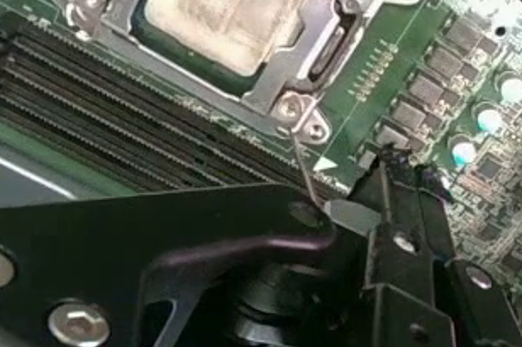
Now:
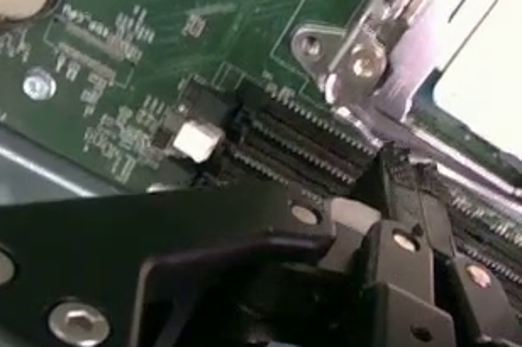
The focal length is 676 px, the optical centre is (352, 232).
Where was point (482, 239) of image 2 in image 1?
[215, 138]
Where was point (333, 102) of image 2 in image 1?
[73, 25]
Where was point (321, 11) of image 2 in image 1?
out of view
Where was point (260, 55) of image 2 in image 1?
out of view
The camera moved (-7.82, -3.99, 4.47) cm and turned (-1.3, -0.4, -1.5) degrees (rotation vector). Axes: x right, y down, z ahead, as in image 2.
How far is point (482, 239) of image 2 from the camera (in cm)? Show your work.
Match in image 1: (215, 138)
Lens distortion: small
Corrected for the turn = (215, 138) rotated by (1.3, 0.4, 1.5) degrees = (222, 119)
Parallax in x = 222 - 482 = -260 px
Pixels from centre = 222 - 352 = -130 px
Depth = (focal length * move right - pixels from centre * move ahead) / parallax = (676 * (-7.82) - (-130) * 4.47) / (-260) = (-5286.32 - (-581.1)) / (-260) = -4705.22 / (-260) = 18.1 cm
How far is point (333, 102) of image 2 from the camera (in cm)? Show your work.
Match in image 1: (73, 25)
Lens distortion: small
Corrected for the turn = (73, 25) rotated by (1.3, 0.4, 1.5) degrees = (82, 1)
Parallax in x = 82 - 333 = -251 px
Pixels from centre = 82 - 352 = -270 px
Depth = (focal length * move right - pixels from centre * move ahead) / parallax = (676 * (-7.82) - (-270) * 4.47) / (-251) = (-5286.32 - (-1206.9)) / (-251) = -4079.42 / (-251) = 16.3 cm
